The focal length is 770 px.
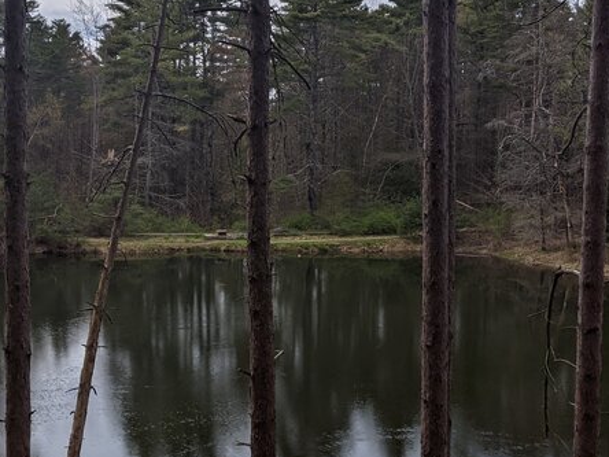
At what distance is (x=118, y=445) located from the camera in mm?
11452

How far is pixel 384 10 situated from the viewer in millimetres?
39189

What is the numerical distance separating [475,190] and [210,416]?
27.8 meters

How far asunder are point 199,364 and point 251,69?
1212cm

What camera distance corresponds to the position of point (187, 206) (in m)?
38.8

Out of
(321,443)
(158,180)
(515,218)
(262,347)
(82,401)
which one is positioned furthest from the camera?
(158,180)

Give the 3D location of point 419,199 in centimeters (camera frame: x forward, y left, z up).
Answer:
(3552, -524, 132)

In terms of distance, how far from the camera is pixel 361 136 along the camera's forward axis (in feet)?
132

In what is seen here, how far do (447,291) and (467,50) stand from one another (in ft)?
111

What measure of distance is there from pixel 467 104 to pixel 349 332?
22.2m

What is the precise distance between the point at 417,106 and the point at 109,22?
653 inches

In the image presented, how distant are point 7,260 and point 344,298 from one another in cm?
1874

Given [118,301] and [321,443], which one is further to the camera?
[118,301]

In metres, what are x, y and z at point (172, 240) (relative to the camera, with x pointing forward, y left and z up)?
(33.82, 5.86, -0.55)

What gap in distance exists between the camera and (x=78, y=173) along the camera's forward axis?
40.1 metres

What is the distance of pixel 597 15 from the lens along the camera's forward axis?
207 inches

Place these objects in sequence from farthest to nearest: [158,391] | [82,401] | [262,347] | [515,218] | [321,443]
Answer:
1. [515,218]
2. [158,391]
3. [321,443]
4. [82,401]
5. [262,347]

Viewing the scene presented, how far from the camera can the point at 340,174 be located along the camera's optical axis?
129 feet

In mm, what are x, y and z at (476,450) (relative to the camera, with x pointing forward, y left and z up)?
(11216, -2482, -3211)

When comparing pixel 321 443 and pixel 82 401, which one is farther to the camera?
pixel 321 443

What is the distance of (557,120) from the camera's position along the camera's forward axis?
2661 cm

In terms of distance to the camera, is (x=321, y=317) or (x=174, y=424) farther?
(x=321, y=317)

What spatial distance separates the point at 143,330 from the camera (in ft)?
61.6
